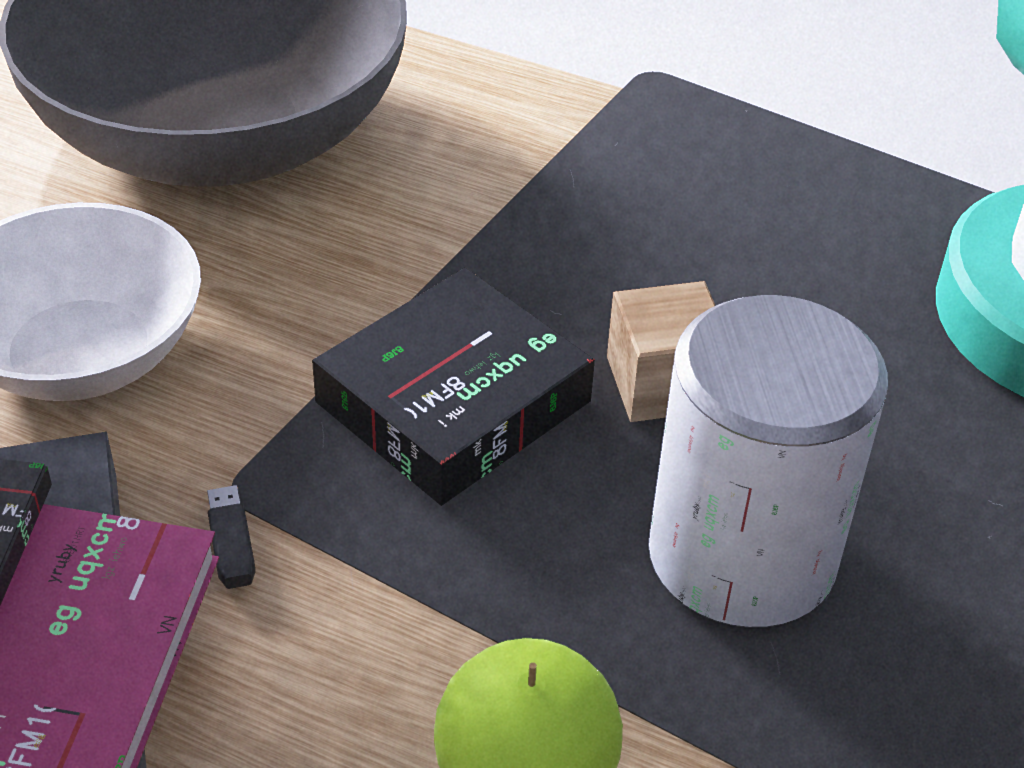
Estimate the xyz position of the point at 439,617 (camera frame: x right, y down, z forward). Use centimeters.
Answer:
(-2.8, 8.9, 62.0)

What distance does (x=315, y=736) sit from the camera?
58.1cm

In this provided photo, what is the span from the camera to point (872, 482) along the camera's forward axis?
67.4cm

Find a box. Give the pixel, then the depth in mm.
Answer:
(453, 383), 669 mm

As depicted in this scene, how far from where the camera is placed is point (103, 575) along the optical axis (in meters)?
0.57

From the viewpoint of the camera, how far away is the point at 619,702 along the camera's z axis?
1.949ft

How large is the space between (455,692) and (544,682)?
0.03m

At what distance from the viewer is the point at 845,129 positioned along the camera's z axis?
2.16 meters

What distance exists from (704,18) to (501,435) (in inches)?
70.31

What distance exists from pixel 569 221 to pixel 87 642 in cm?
33.4

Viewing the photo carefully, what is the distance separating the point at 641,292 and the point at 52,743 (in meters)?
0.30

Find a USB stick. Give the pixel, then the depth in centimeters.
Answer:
(231,537), 63.0 centimeters

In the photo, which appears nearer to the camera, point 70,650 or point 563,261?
point 70,650

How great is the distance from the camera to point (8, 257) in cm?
72.1

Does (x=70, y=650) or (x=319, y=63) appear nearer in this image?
(x=70, y=650)

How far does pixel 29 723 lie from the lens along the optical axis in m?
0.53

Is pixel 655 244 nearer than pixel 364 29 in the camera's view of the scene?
Yes

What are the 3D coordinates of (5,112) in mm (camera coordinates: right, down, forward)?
(-260, -140, 837)

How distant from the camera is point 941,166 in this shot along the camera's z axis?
2108mm
